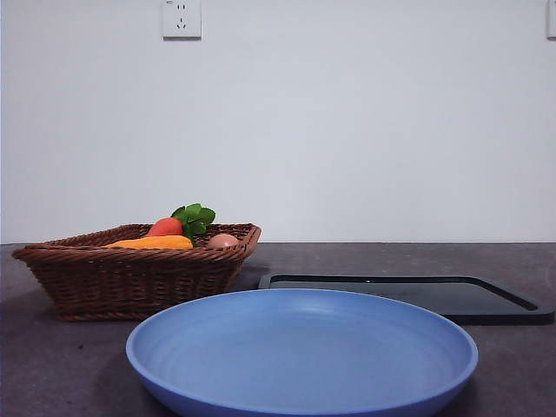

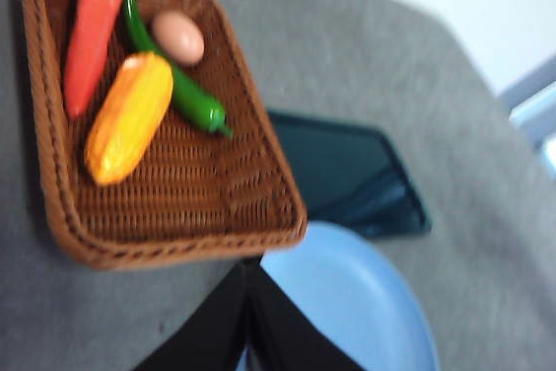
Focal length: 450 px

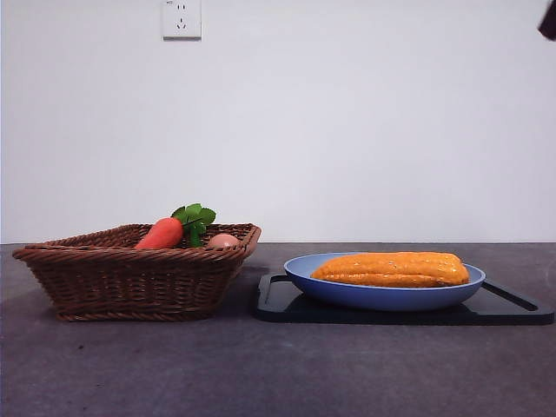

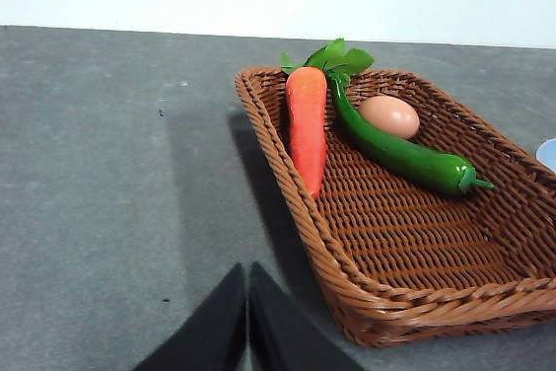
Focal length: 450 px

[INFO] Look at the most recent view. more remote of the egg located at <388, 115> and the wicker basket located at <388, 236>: The egg.
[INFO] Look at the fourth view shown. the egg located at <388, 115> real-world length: 0.056 m.
